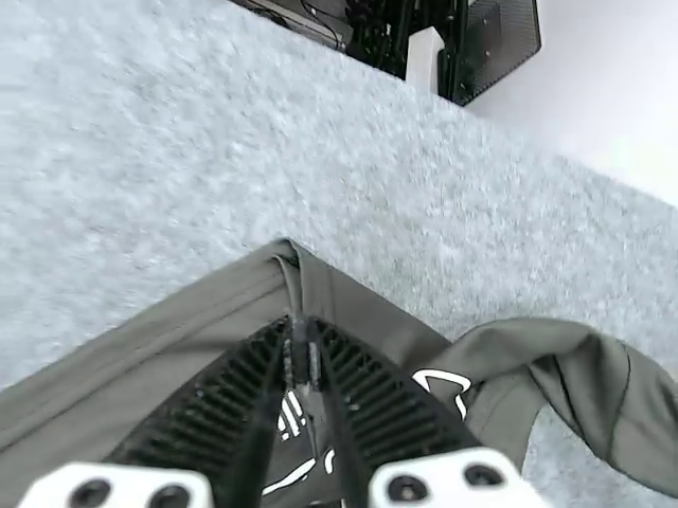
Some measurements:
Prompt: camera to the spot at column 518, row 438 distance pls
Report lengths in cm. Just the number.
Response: 26.4

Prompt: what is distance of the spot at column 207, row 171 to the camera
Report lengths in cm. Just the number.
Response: 24.7

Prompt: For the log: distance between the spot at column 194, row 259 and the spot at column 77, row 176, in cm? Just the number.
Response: 6.5

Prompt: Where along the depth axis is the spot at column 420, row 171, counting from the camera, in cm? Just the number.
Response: 29.7

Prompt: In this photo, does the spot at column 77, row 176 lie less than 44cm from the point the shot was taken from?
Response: yes

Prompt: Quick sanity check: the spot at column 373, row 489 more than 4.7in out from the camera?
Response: no

